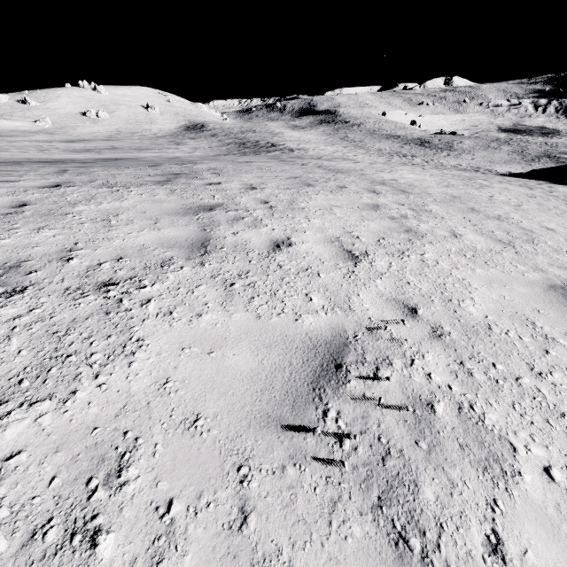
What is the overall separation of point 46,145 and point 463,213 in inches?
1903

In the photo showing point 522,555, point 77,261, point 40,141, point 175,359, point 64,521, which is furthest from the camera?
point 40,141

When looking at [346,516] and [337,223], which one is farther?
[337,223]

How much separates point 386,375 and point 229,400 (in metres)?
1.26

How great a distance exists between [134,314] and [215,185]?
546 centimetres

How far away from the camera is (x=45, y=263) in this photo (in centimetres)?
309

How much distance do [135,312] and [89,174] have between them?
22.1ft

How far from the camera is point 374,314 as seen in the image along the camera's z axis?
3.01 metres

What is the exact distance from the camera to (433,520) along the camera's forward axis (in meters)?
1.46

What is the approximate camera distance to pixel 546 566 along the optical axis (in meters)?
1.36

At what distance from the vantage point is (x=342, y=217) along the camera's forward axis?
19.5ft

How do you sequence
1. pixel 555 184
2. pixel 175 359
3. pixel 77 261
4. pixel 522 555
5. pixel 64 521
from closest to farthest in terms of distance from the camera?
pixel 64 521, pixel 522 555, pixel 175 359, pixel 77 261, pixel 555 184

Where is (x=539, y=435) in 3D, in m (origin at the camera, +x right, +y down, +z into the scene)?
(1.79, 1.06, 1.98)

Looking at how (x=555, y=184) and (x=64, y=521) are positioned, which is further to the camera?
(x=555, y=184)

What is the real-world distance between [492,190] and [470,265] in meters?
14.1

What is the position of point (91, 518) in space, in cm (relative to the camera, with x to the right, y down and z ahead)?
(-88, 108, 130)

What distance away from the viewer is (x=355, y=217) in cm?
608

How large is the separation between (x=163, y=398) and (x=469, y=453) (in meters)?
2.00

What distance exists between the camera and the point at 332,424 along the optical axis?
6.08 feet

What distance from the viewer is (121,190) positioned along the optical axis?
5.74 m

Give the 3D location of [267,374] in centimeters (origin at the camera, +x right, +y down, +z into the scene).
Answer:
(-12, 69, 214)

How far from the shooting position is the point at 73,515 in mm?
1299
